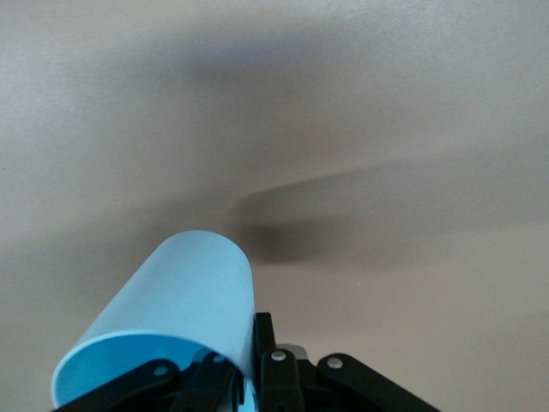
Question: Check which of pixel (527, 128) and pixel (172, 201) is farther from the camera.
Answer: pixel (172, 201)

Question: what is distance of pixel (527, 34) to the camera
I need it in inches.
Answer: 6.3

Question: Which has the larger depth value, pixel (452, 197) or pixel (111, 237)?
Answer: pixel (111, 237)

